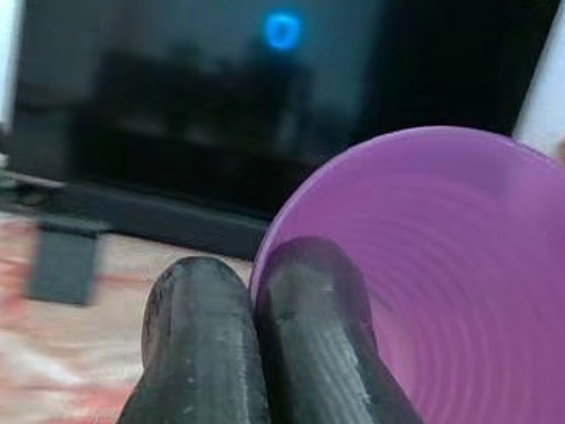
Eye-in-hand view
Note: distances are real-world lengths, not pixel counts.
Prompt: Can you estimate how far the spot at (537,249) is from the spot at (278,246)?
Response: ~6 cm

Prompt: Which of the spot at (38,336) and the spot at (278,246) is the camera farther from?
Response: the spot at (38,336)

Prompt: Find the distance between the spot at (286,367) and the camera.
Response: ~7 cm

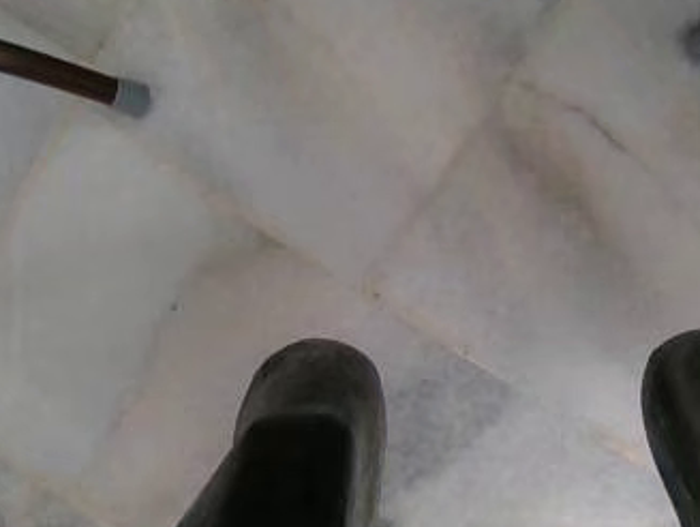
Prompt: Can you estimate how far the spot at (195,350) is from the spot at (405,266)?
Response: ~17 cm

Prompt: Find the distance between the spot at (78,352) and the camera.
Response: ~67 cm

